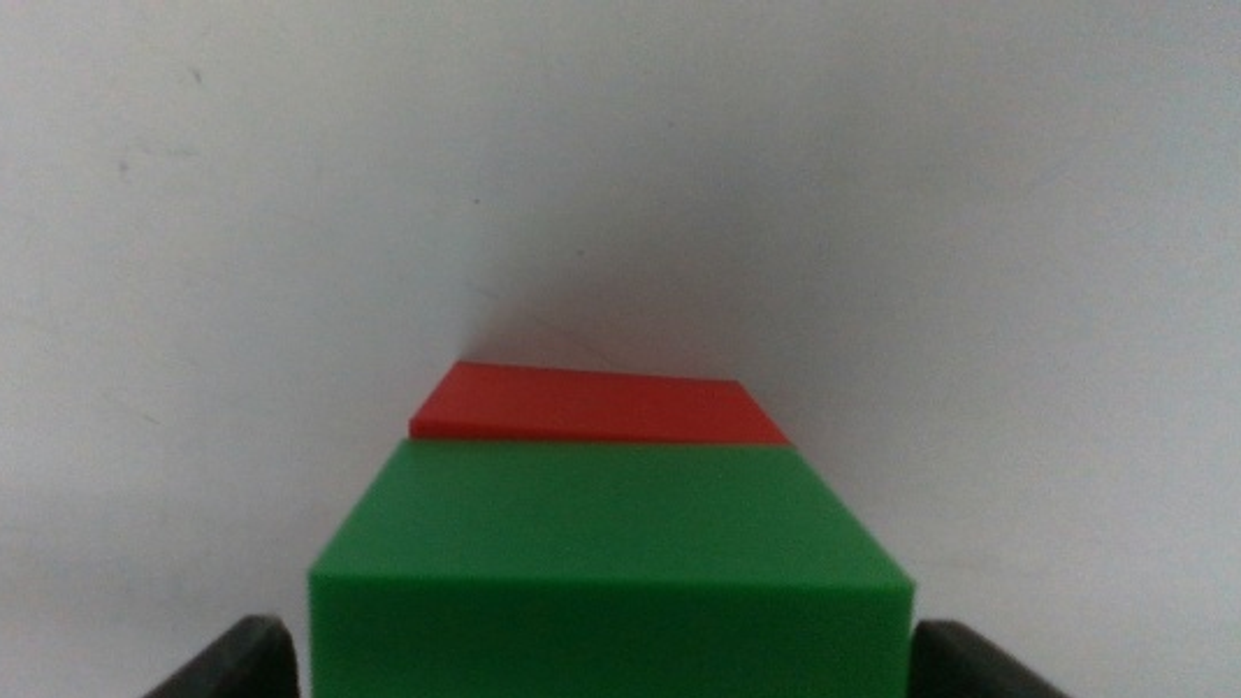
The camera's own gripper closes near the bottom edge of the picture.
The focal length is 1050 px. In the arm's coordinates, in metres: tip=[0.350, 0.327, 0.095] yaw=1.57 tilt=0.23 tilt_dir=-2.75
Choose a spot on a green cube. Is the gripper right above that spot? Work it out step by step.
Green cube: at (604, 627)
Spot straight below the gripper: (594, 694)
Gap right in the image: about 0.001 m
Gap up in the image: about 0.014 m
Image right, in the arm's axes = (cos(yaw), sin(yaw)) = (cos(1.57), sin(1.57)) = (0.001, 1.000)
Image up, in the arm's axes = (-sin(yaw), cos(yaw)) = (-1.000, 0.001)
Move = gap right * image right + gap up * image up = 0.001 * (0.001, 1.000) + 0.014 * (-1.000, 0.001) = (-0.014, 0.001) m
Target = tip + move = (0.350, 0.327) + (-0.014, 0.001) = (0.336, 0.328) m
Distance to move = sqrt((-0.014)^2 + 0.001^2) = 0.014 m
Lined up (within 0.02 m)? 0.014 < 0.02, so yes
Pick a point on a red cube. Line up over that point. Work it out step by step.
Red cube: at (594, 404)
Spot straight below the gripper: (594, 694)
Gap right in the image: about -0.002 m
Gap up in the image: about 0.027 m
Image right, in the arm's axes = (cos(yaw), sin(yaw)) = (cos(1.57), sin(1.57)) = (0.001, 1.000)
Image up, in the arm's axes = (-sin(yaw), cos(yaw)) = (-1.000, 0.001)
Move = gap right * image right + gap up * image up = -0.002 * (0.001, 1.000) + 0.027 * (-1.000, 0.001) = (-0.027, -0.002) m
Target = tip + move = (0.350, 0.327) + (-0.027, -0.002) = (0.323, 0.325) m
Distance to move = sqrt((-0.027)^2 + (-0.002)^2) = 0.027 m
Lined up to begin with (within 0.02 m)? 0.027 >= 0.02, so no
